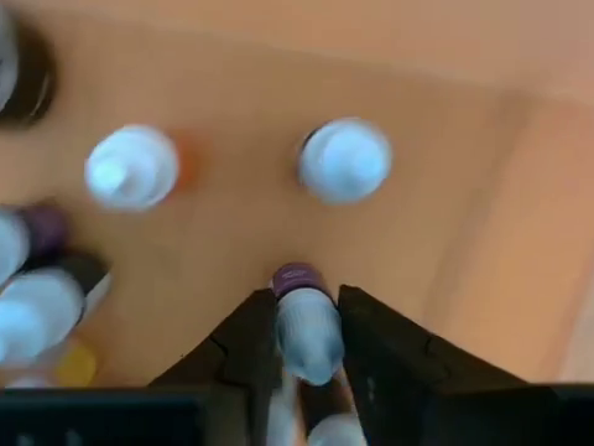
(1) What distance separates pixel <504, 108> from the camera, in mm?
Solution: 126
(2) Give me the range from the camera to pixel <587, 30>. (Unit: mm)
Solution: 125
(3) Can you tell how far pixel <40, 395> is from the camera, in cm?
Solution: 3.3
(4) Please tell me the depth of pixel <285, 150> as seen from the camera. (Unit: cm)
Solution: 12.0
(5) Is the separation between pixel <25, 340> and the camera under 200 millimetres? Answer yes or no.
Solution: yes
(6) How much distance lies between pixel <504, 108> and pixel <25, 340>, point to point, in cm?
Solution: 14.4
